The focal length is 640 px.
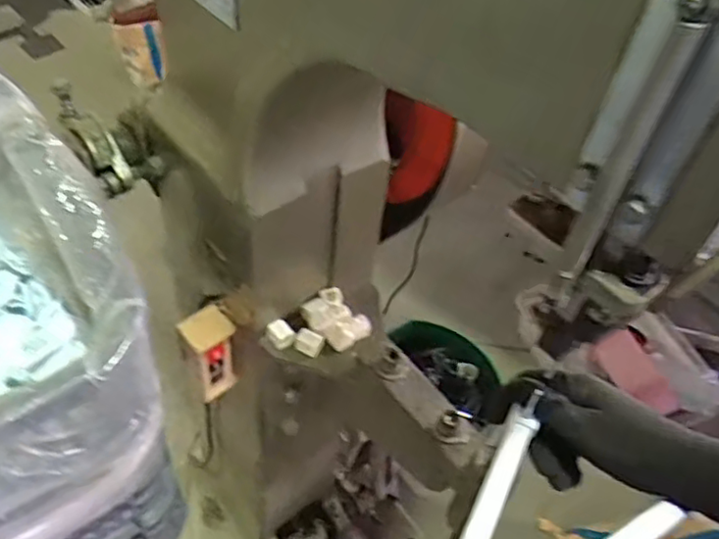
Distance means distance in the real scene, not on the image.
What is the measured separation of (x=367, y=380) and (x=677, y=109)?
470 millimetres

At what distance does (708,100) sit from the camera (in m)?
0.230

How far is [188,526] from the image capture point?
4.311ft

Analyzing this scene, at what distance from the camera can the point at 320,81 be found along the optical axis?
0.523m

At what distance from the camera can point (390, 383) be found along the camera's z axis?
2.023 feet

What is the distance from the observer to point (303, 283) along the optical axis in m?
0.704

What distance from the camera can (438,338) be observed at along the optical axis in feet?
2.456

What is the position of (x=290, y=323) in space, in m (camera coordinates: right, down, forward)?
(-0.075, 0.059, 0.695)

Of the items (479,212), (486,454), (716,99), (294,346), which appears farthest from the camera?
(479,212)

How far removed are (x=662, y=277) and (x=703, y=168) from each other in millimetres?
69

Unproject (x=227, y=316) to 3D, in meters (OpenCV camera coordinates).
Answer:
(-0.147, 0.051, 0.709)

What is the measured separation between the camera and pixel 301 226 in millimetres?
665

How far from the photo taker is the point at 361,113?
1.827 feet

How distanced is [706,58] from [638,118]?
0.119 feet

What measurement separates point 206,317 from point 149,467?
0.177 m

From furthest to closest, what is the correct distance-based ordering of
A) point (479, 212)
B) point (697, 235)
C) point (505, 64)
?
1. point (479, 212)
2. point (505, 64)
3. point (697, 235)

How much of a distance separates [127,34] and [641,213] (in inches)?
85.64

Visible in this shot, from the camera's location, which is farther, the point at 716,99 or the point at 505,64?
the point at 505,64

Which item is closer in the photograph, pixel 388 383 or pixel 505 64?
pixel 505 64

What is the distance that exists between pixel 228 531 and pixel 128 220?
749 mm

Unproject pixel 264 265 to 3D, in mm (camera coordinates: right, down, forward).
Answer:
(-102, -5, 683)

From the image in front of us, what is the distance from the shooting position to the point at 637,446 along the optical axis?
17.20 inches
